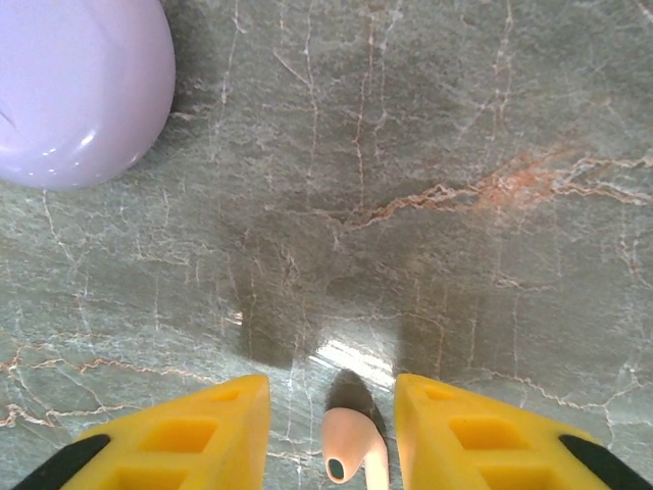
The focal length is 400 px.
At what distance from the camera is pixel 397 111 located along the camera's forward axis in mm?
80

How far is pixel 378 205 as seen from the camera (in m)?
0.086

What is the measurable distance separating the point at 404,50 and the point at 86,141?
61 mm

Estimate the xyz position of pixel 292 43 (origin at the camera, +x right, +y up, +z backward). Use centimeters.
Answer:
(-0.8, 3.9, -7.8)

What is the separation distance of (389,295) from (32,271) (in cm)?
9.2

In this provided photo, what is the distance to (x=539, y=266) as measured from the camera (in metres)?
0.086

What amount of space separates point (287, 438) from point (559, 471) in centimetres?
7.4

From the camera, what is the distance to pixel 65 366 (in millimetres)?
111

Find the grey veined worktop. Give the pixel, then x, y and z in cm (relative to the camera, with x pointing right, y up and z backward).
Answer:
(428, 153), at (2.0, 1.8, -8.1)

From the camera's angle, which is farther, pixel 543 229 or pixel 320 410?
pixel 320 410

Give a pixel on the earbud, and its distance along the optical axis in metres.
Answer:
[349,449], 0.097 metres

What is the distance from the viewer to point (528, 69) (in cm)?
7.4

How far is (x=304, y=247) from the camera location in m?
0.091

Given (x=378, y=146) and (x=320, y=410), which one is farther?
(x=320, y=410)

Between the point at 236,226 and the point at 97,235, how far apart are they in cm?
3.6

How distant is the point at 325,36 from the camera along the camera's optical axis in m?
0.077

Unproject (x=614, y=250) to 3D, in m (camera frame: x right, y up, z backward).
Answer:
(0.060, -0.002, -0.083)

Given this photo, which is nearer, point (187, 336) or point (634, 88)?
point (634, 88)

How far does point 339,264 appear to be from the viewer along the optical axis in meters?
0.092

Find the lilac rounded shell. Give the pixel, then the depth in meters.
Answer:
[71,82], 0.066 meters
